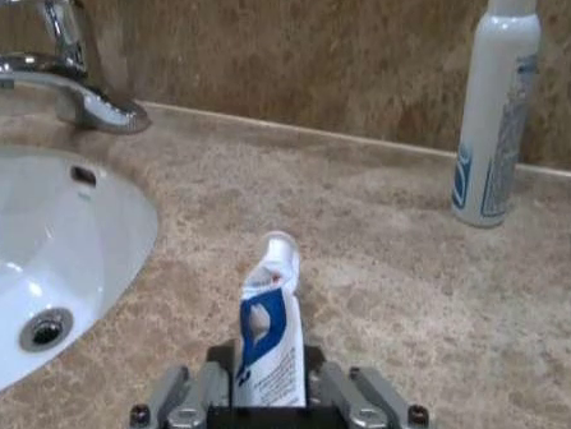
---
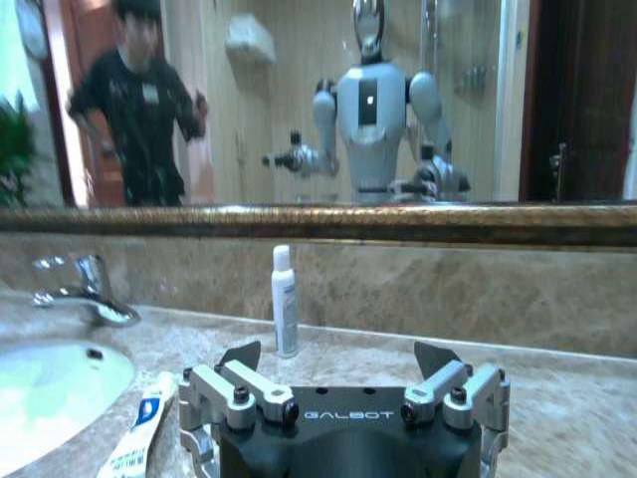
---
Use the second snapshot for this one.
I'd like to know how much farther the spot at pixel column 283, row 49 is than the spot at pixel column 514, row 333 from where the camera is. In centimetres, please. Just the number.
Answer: 221.1
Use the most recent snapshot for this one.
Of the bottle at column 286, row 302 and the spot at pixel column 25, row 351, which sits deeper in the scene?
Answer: spot at pixel column 25, row 351
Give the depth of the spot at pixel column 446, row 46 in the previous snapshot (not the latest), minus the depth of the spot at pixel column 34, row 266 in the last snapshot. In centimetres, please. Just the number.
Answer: -47.3
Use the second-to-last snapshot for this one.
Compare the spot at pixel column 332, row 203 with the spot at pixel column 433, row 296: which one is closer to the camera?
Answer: spot at pixel column 433, row 296
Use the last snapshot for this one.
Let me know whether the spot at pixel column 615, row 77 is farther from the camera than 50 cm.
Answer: yep
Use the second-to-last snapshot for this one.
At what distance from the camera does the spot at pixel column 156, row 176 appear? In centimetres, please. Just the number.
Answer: 39.7
